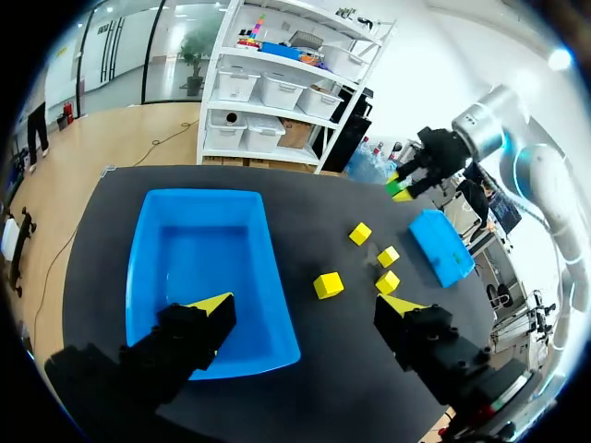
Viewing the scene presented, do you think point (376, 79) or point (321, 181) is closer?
point (321, 181)

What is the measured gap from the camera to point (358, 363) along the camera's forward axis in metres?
0.23

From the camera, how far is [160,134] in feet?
4.59

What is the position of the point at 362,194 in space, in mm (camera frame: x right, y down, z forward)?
(165, -90, 532)

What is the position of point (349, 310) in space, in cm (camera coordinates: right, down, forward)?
(7.3, 13.7, 28.7)

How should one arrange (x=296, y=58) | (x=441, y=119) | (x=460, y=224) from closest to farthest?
(x=296, y=58)
(x=460, y=224)
(x=441, y=119)

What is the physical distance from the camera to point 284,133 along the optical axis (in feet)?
4.63

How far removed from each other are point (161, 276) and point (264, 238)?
15.8cm

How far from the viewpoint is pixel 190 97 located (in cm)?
195.5

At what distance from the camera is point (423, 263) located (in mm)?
449

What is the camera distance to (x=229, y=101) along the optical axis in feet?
3.52

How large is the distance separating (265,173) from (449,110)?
139.72 inches

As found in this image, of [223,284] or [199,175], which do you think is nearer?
[223,284]

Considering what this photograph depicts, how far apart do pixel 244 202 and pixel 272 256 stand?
97mm

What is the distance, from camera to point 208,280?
23.5 centimetres

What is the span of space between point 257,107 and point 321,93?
0.49 metres

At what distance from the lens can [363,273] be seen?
13.70 inches

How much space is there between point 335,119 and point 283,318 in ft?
5.65

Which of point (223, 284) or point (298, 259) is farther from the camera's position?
point (298, 259)

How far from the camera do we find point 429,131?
0.877ft

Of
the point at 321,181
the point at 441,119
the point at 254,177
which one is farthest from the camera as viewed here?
the point at 441,119

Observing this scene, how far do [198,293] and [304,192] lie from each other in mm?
302

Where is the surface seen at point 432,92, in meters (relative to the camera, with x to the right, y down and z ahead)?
(1.881, -1.957, 1.880)
